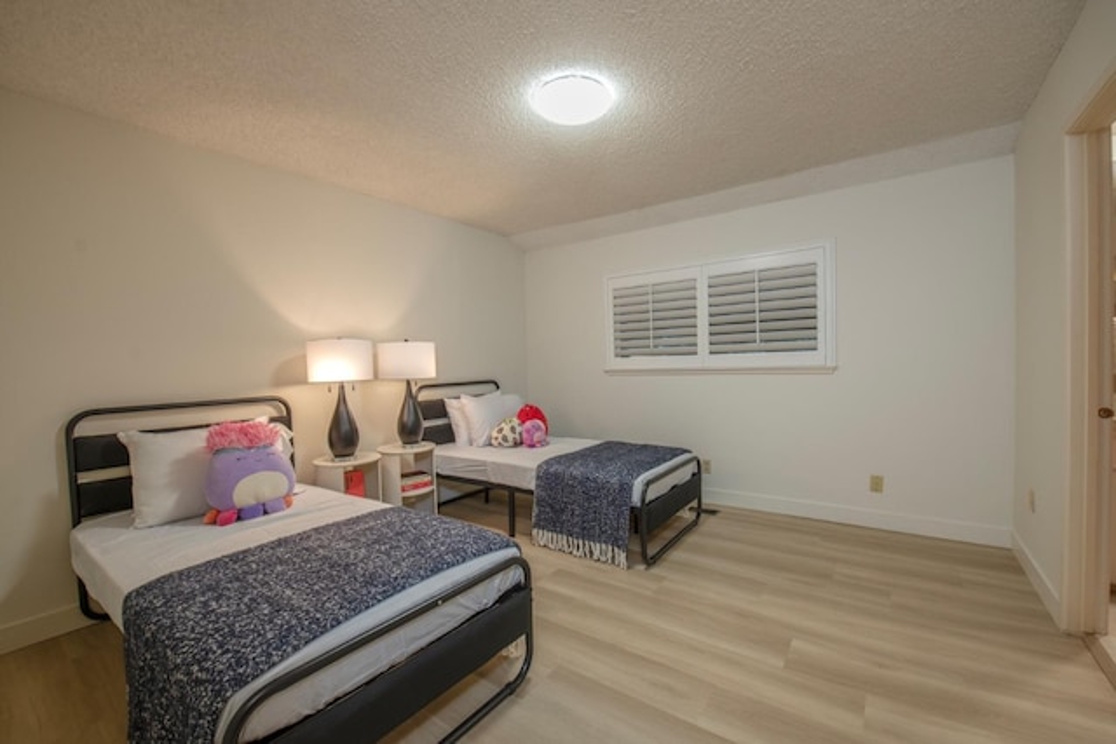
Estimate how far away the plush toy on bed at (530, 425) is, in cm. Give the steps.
Edges: (531, 403), (531, 447)
Physical span ≈ 35.4 cm
Span in pixels = 447 − 403 = 44 px
Focal length ≈ 460 px
Distance = focal length × physical span / span in pixels = 460 × 35.4 / 44 = 370.1 cm
